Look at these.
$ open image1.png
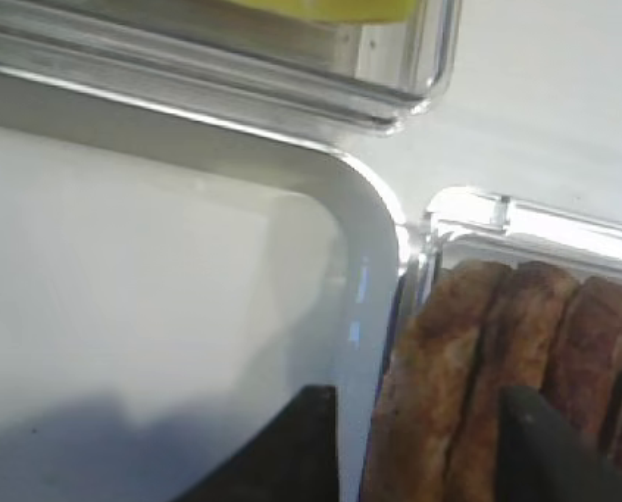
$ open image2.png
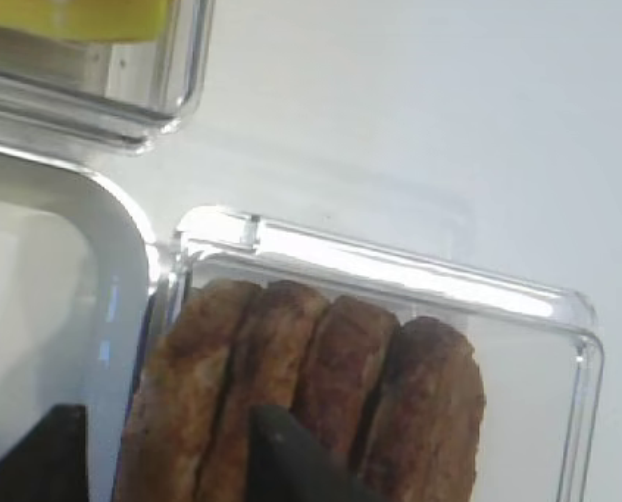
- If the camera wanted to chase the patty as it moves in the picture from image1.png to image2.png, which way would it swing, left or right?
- Left
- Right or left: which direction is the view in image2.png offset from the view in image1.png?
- Right
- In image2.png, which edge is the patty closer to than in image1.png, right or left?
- Left
